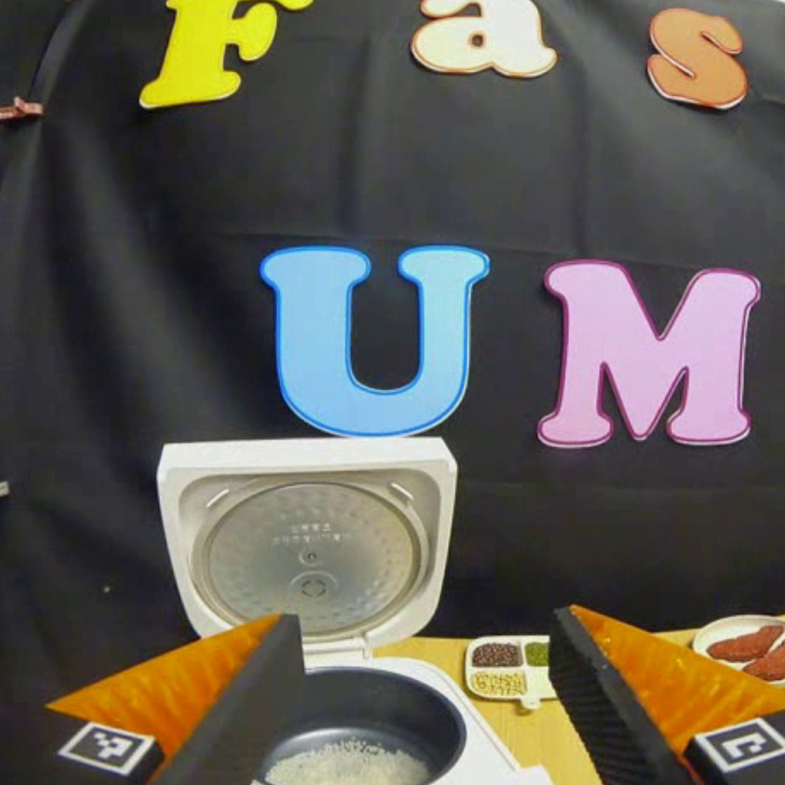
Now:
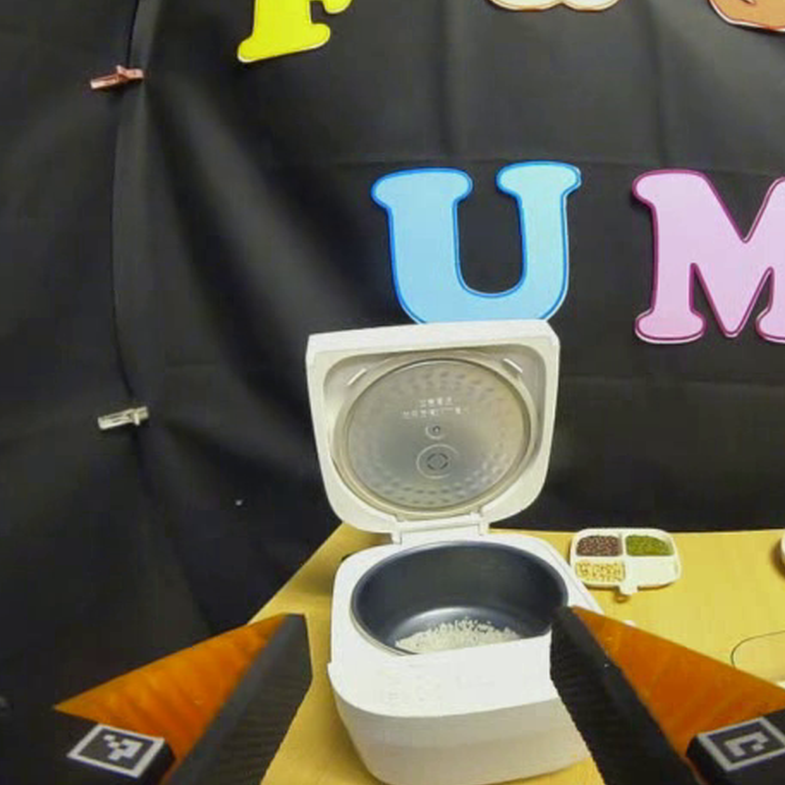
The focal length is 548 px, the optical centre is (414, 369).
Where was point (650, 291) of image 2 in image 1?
[555, 392]
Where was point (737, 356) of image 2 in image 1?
[645, 459]
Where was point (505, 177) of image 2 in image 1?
[408, 261]
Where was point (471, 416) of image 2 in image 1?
[353, 543]
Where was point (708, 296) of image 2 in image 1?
[617, 397]
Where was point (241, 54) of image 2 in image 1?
[144, 98]
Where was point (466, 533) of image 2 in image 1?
[348, 658]
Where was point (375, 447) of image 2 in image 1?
[241, 572]
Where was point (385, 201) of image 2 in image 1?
[274, 280]
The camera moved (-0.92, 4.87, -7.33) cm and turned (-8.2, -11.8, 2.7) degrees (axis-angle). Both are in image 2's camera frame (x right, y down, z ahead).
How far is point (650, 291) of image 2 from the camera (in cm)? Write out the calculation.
Same point in image 1: (555, 392)
Lens distortion: too large to triangulate
Depth ≈ 79.1 cm
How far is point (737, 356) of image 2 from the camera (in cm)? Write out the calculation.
Same point in image 1: (645, 459)
Lens distortion: too large to triangulate
Depth ≈ 75.9 cm
